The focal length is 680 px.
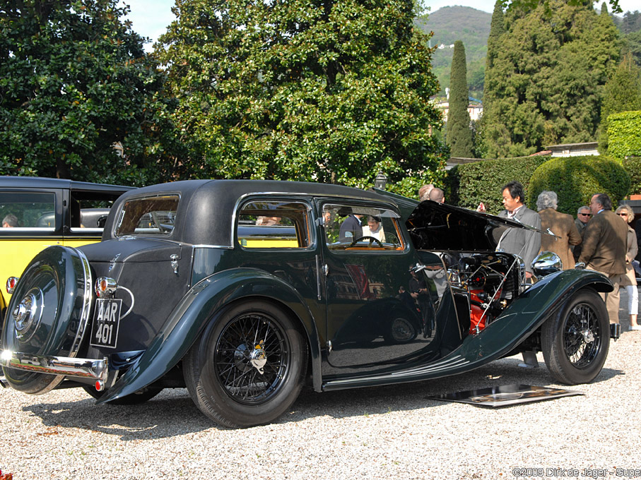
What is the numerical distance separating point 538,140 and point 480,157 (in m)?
8.91

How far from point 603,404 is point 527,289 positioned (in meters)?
1.32

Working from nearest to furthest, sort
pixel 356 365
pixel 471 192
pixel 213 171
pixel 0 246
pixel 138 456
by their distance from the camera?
pixel 138 456
pixel 356 365
pixel 0 246
pixel 213 171
pixel 471 192

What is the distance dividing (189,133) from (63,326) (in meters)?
18.2

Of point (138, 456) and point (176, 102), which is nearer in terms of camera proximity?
point (138, 456)

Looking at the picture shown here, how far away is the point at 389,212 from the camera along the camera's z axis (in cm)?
582

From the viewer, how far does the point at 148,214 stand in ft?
18.0

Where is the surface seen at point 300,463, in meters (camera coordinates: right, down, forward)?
(-0.11, 1.29, 3.96)

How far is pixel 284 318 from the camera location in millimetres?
4782

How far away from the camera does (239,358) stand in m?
4.65

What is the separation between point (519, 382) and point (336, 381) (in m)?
2.33

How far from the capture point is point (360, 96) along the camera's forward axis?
2157 cm

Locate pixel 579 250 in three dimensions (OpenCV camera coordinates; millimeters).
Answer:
(3811, 161, 10053)

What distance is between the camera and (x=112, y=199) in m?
9.45

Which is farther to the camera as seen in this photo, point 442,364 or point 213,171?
point 213,171

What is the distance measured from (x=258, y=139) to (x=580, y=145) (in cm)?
2956

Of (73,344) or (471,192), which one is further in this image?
(471,192)

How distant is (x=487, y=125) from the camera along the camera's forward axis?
5091 centimetres

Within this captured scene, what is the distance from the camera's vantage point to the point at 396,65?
75.0ft

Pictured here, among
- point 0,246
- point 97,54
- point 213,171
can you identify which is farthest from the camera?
point 213,171

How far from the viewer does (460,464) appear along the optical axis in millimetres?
3932

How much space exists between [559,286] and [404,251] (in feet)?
5.12

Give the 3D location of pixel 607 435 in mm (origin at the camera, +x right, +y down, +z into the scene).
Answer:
(1892, 1293, 4511)
